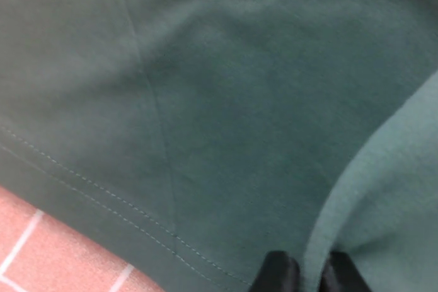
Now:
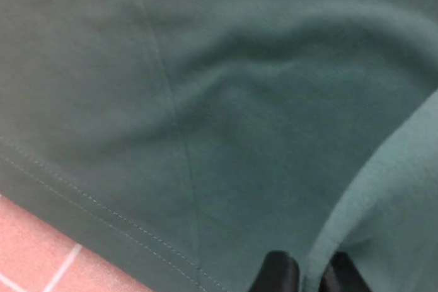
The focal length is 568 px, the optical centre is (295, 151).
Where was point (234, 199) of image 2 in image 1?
[212, 157]
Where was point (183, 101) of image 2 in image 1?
[150, 43]
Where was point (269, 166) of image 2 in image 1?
[252, 118]
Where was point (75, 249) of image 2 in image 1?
[37, 215]
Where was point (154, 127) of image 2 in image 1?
[118, 75]
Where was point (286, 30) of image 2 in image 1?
out of view
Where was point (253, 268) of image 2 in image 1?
[236, 234]
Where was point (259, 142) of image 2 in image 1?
[239, 90]
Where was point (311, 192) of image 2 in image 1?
[300, 148]
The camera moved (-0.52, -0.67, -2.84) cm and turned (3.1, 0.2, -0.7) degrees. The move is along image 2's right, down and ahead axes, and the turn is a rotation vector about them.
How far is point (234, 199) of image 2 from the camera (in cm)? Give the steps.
Match in image 1: (212, 157)
Lens distortion: small
With the camera's turn undone = (212, 157) rotated by (-3.1, -0.2, 0.7) degrees = (210, 187)
Shift in x = 210 - 234 = -24 px
Pixels from centre = 210 - 295 = -85 px
Depth = (focal length * move right - pixels from centre * move ahead) / shift = (568 * (-0.52) - (-85) * (-2.84)) / (-24) = (-295.36 - 241.4) / (-24) = -536.76 / (-24) = 22.4 cm
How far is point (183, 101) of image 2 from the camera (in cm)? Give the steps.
Match in image 1: (150, 43)
Lens distortion: small
With the camera's turn undone = (150, 43) rotated by (-3.1, -0.2, 0.7) degrees = (150, 73)
Shift in x = 150 - 183 = -33 px
Pixels from centre = 150 - 295 = -145 px
Depth = (focal length * move right - pixels from centre * move ahead) / shift = (568 * (-0.52) - (-145) * (-2.84)) / (-33) = (-295.36 - 411.8) / (-33) = -707.16 / (-33) = 21.4 cm
